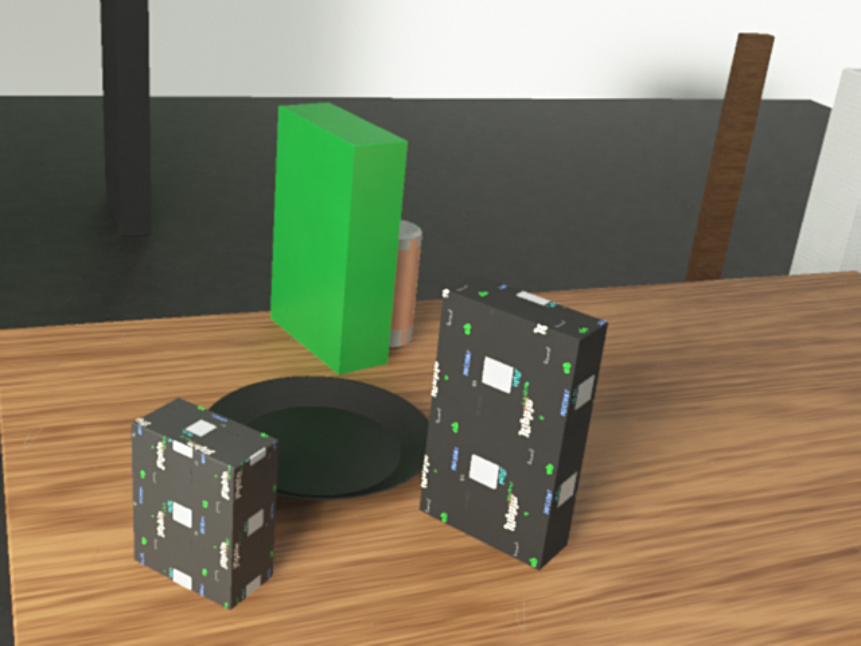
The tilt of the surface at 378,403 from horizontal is 31 degrees.
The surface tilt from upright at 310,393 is 60 degrees.
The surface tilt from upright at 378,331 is 0 degrees.
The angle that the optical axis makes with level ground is 25 degrees.
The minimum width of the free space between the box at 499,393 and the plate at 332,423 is 1.5cm.
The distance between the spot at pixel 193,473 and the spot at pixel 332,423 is 27.8cm.
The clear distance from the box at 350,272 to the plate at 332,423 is 4.5cm.
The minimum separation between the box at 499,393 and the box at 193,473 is 15.0cm.
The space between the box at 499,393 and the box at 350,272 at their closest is 22.2cm.
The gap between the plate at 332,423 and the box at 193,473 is 5.7cm.
